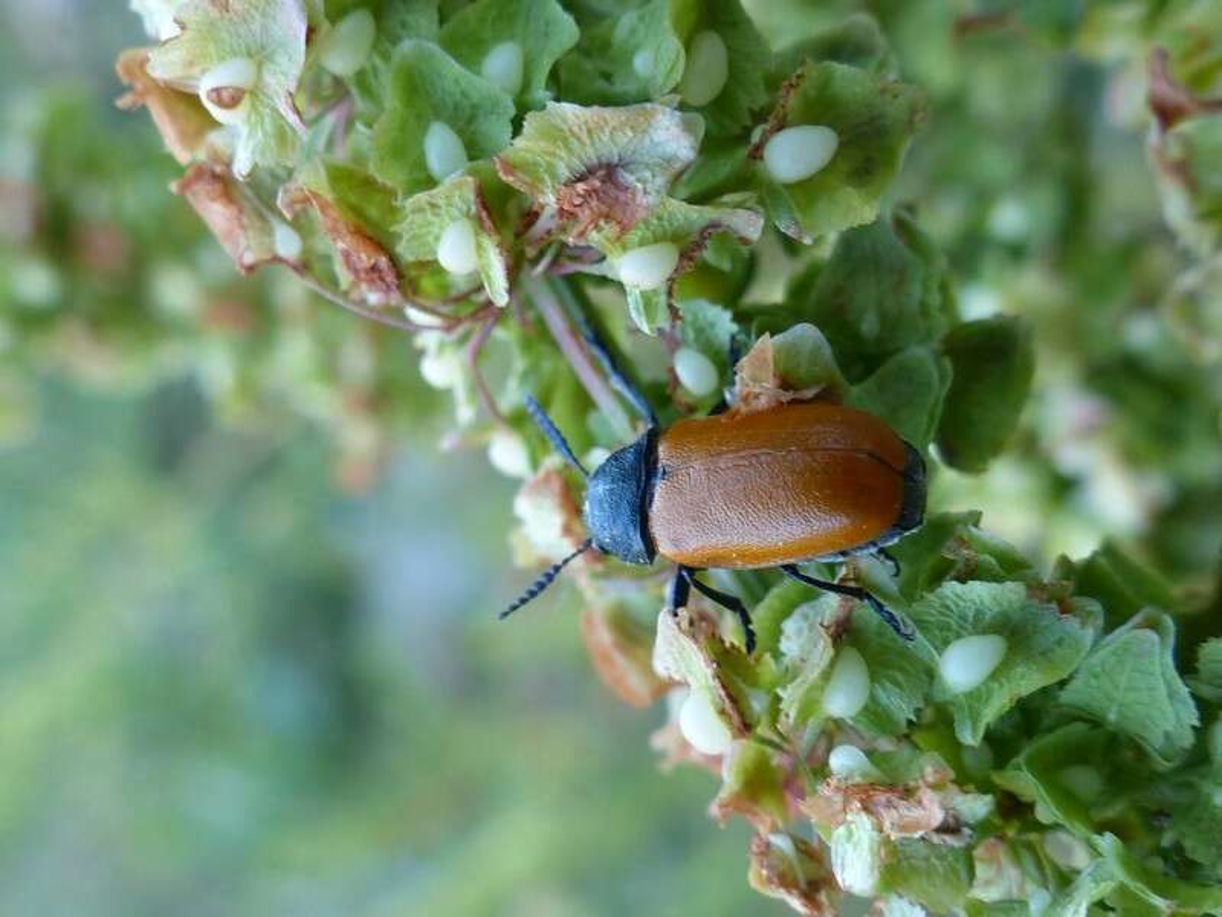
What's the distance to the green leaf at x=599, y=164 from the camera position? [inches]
Around 2 inches
